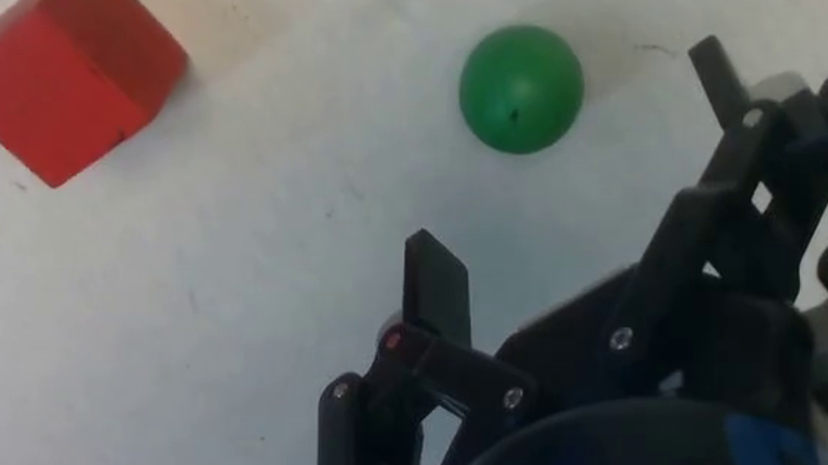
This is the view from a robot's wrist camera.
**Question:** If the green ball stays put, which way does the red cube located at 82,67 go to reach it, right or left?
A: right
B: left
**Answer:** A

**Question:** Quick check: is the green ball narrow enough for fingers that open to 7 centimetres?
A: Yes
B: No
**Answer:** A

